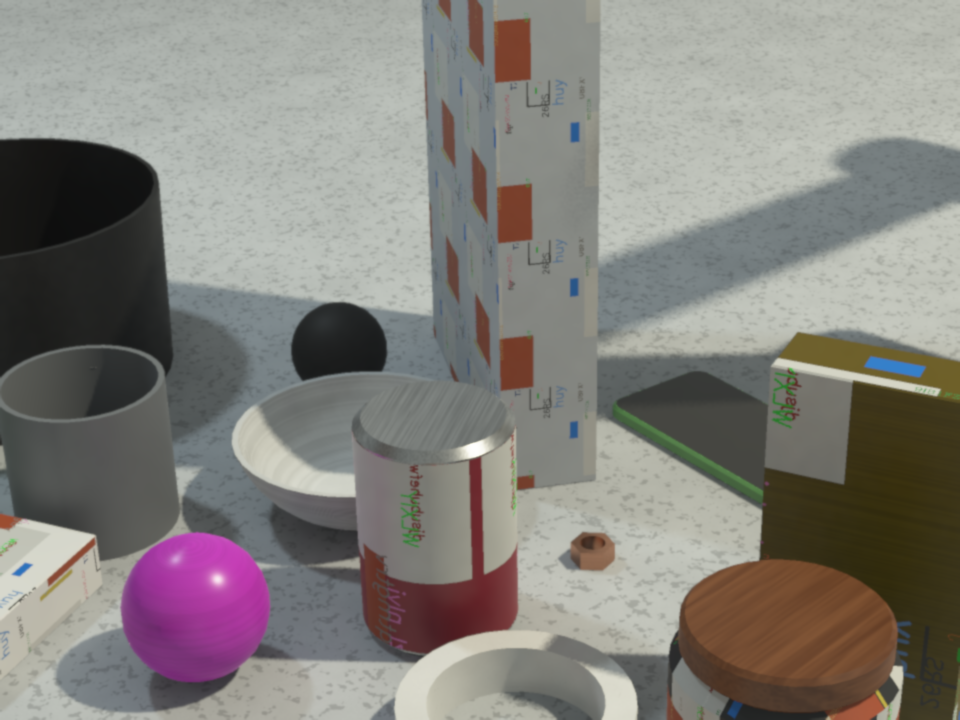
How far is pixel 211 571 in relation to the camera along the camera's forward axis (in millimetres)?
769

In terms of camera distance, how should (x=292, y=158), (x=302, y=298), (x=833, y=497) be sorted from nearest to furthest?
(x=833, y=497), (x=302, y=298), (x=292, y=158)

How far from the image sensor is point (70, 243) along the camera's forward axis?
3.168 feet

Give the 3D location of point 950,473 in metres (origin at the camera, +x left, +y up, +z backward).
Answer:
(-0.184, -0.044, -0.688)

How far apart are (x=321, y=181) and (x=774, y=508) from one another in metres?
0.707

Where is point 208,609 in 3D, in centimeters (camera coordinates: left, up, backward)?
(11.8, -10.8, -76.3)

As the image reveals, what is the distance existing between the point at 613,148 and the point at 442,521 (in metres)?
0.697

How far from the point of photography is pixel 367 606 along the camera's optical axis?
2.688 ft

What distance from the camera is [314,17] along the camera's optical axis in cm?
177.8

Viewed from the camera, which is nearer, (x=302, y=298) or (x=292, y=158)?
(x=302, y=298)

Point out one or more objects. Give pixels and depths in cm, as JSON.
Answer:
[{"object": "mug", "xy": [94, 455], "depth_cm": 86.4}, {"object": "ball", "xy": [338, 342], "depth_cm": 100.8}]

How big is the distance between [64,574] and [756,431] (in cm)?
38.4

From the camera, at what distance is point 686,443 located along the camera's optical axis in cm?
96.9

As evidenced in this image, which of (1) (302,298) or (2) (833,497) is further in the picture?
(1) (302,298)

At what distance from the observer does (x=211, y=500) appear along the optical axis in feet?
3.089

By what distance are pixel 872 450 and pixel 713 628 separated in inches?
4.40

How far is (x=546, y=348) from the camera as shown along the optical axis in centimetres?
90.9

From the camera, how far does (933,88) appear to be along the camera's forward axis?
5.034 feet
